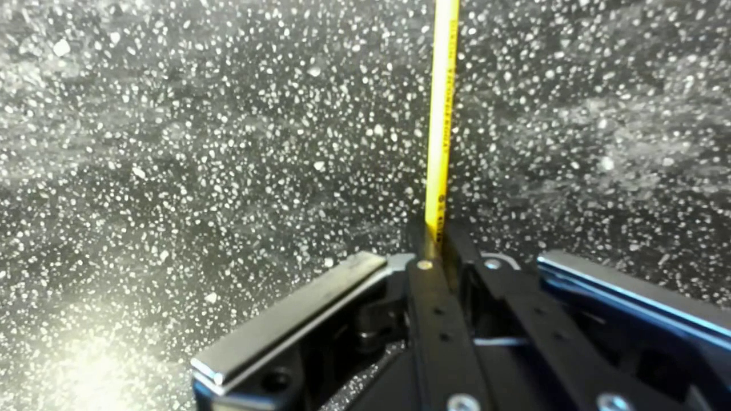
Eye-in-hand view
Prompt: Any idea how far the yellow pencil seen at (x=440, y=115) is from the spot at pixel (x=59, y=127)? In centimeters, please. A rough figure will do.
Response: 15 cm.

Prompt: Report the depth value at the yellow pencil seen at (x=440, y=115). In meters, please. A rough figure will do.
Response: 0.15 m.

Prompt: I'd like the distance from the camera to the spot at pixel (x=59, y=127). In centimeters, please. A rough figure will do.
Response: 16 cm.

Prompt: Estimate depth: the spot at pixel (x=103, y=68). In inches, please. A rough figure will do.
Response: 6 in.

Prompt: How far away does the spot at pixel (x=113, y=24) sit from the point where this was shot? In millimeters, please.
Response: 148 mm.

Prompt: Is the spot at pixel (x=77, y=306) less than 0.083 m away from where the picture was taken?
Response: No.

